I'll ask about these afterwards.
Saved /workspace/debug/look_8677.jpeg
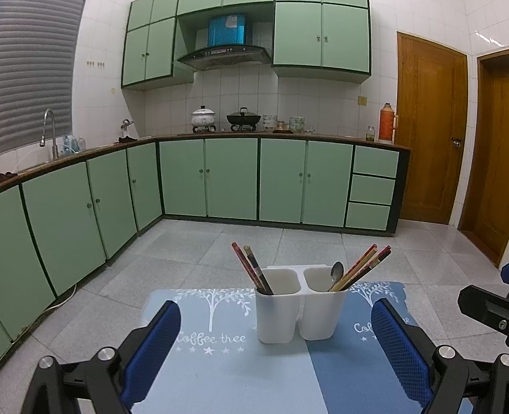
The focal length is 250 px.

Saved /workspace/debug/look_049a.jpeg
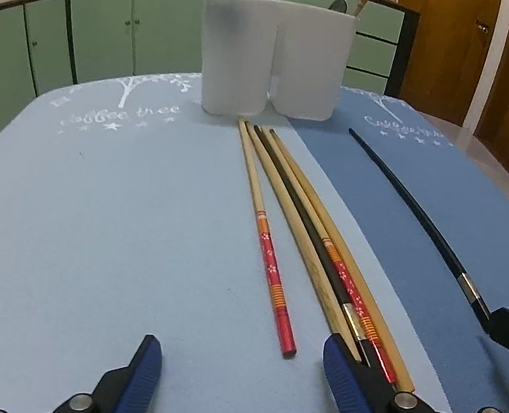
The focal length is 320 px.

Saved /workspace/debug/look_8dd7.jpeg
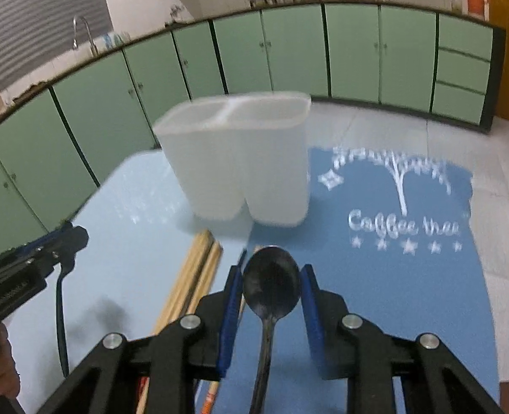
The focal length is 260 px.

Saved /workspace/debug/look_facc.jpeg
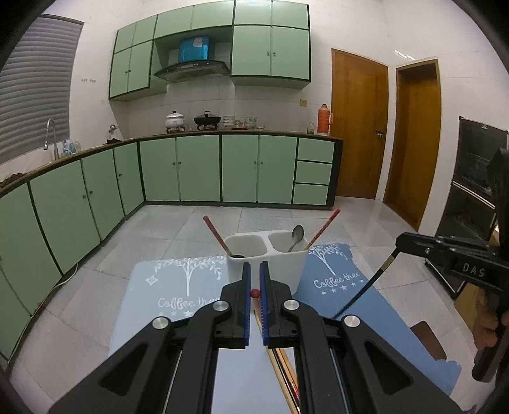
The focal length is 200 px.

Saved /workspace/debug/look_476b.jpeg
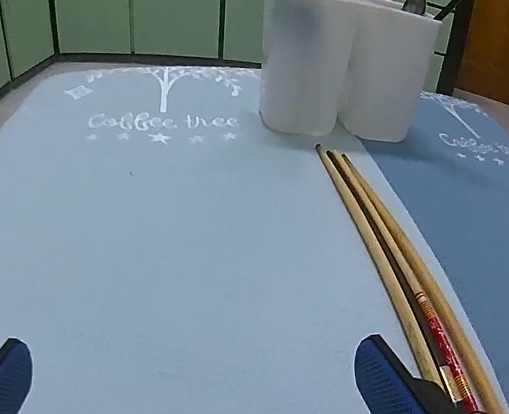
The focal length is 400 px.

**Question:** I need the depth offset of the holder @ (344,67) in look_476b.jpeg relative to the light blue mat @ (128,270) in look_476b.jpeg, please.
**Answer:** Looks like 4.3 inches.

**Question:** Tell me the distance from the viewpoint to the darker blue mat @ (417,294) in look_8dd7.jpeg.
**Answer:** It's about 7.4 inches away.

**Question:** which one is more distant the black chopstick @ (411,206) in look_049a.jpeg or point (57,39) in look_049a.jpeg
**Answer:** Point (57,39) in look_049a.jpeg is deeper.

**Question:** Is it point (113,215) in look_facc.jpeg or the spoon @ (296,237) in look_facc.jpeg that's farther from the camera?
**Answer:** It would be point (113,215) in look_facc.jpeg.

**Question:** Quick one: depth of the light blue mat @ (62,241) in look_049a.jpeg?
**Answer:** I'd estimate 6.1 inches.

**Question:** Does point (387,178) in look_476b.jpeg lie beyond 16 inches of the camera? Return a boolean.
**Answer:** false

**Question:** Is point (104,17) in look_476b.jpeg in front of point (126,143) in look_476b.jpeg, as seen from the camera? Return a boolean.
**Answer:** false

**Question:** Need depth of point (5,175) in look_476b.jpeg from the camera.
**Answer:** 10.0 inches.

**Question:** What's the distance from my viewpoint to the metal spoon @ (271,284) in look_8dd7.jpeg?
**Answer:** Approximately 4.6 inches.

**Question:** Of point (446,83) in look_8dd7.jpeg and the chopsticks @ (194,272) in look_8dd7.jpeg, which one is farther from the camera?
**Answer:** Point (446,83) in look_8dd7.jpeg is farther.

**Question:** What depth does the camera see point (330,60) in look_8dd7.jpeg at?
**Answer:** Estimated at 59.1 inches.

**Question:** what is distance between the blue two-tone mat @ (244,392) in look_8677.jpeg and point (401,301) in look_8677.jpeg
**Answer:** Straight line: 15.9 inches.

